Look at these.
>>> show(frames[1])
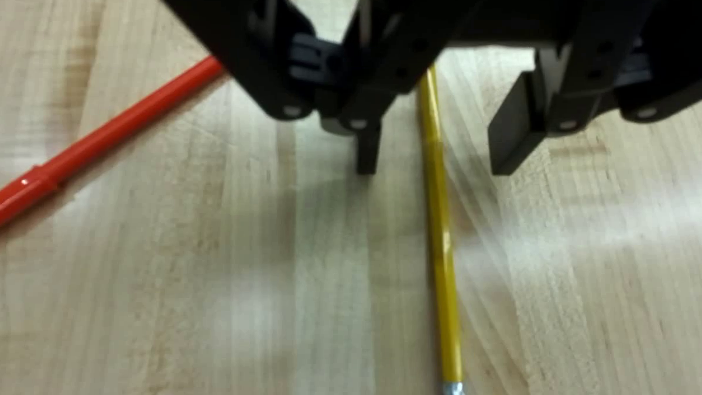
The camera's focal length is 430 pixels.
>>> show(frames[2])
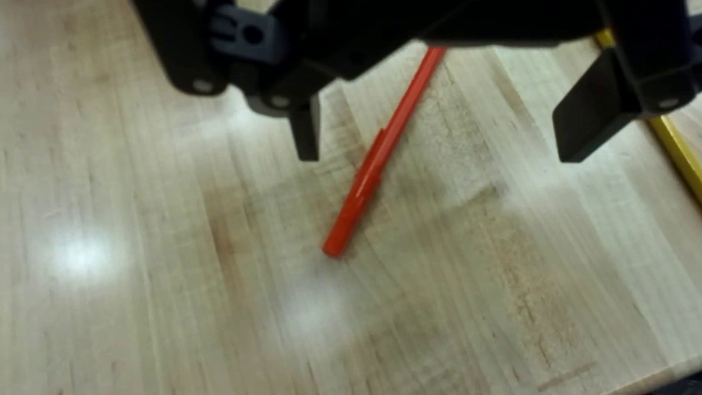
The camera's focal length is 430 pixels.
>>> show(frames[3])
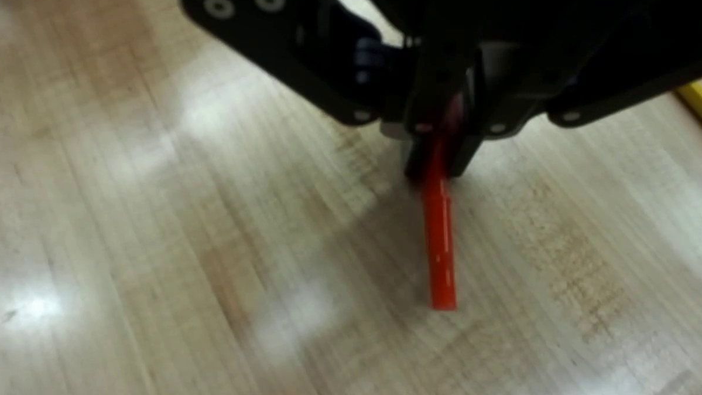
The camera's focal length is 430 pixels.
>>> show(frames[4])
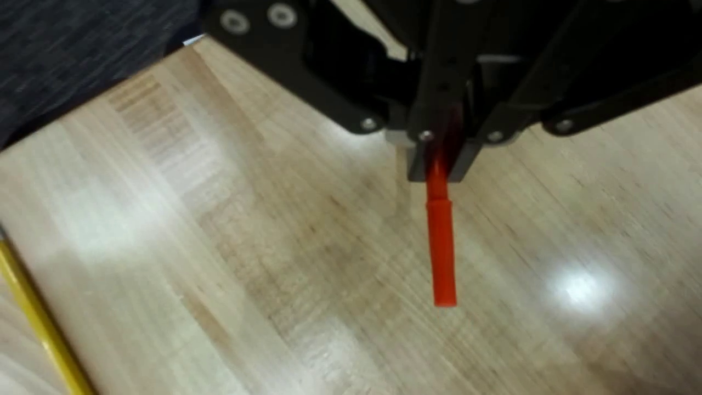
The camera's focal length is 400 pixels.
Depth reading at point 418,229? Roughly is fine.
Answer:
Approximately 185 mm.
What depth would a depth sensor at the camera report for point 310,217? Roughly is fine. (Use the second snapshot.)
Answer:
Point 310,217 sits about 177 mm away.
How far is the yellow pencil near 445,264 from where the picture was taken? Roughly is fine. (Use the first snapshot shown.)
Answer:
About 148 mm from the camera.
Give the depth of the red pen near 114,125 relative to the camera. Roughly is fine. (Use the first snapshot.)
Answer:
Depth: 153 mm.
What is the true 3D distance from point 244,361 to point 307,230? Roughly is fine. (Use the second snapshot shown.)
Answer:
My estimate is 55 mm.
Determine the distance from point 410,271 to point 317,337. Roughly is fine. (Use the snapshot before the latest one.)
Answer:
The distance is about 37 mm.
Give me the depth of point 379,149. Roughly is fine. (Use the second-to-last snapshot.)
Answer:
158 mm, roughly.
